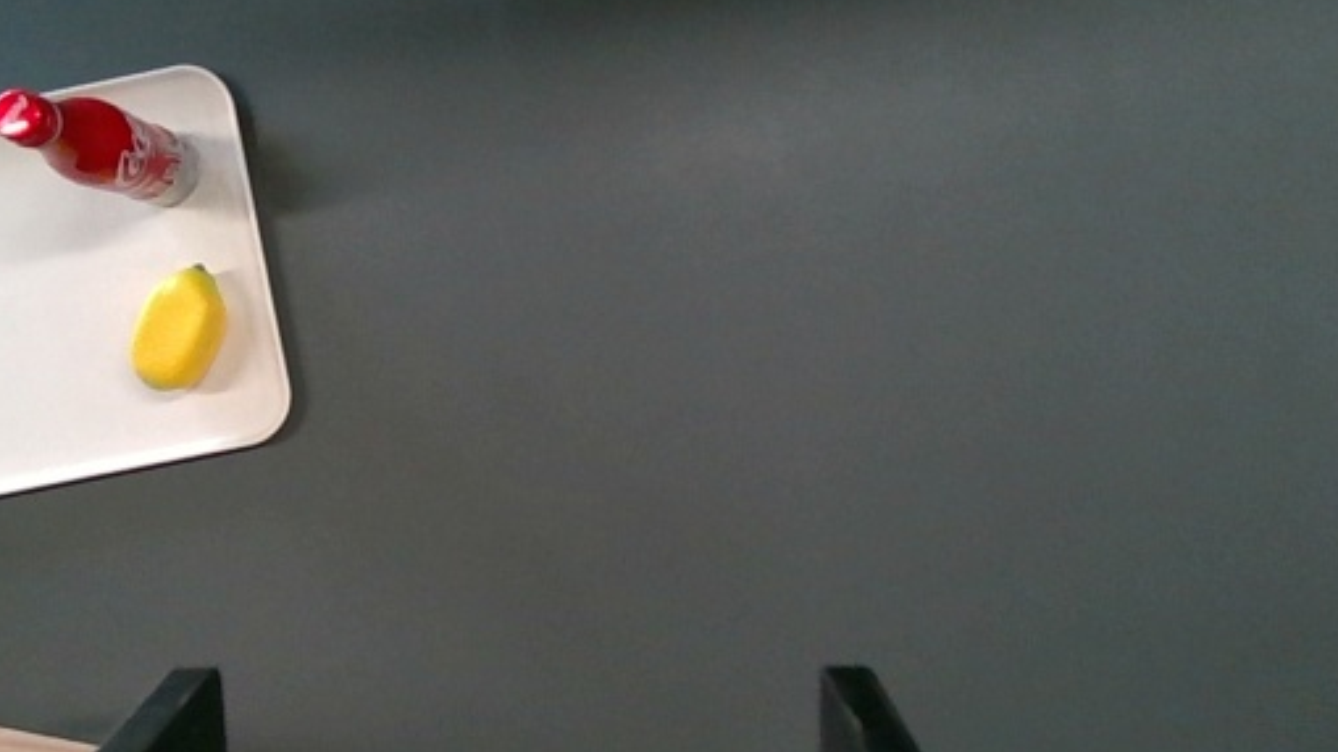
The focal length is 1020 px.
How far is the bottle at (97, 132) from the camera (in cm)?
58.3
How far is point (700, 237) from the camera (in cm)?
70.8
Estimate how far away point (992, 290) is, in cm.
71.2
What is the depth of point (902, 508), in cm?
71.0
